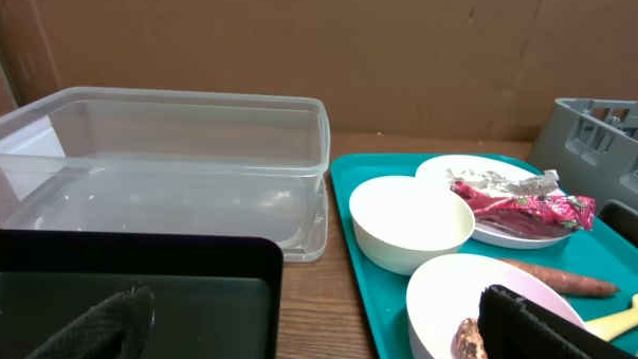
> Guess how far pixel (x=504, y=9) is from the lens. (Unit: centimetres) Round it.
around 51 centimetres
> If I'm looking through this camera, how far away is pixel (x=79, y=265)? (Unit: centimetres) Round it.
around 29 centimetres
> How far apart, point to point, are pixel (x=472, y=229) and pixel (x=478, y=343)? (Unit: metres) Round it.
around 0.10 metres
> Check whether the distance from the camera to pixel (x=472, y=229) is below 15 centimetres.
no
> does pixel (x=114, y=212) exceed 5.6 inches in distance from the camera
yes
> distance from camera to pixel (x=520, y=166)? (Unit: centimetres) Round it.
around 50 centimetres
